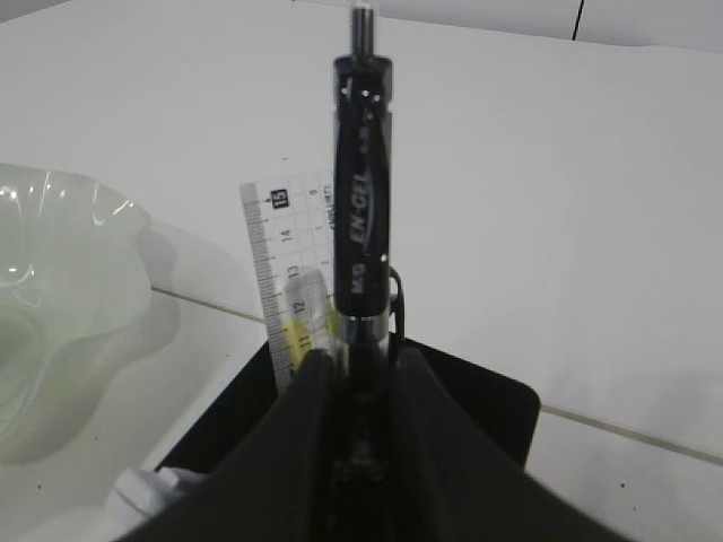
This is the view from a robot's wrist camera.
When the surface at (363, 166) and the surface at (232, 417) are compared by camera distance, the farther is the surface at (232, 417).
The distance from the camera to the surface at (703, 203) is 39.9 centimeters.
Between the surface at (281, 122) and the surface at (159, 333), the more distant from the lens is the surface at (281, 122).
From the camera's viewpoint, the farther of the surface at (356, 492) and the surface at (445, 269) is the surface at (445, 269).
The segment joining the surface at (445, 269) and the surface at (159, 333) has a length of 16.8 centimeters.
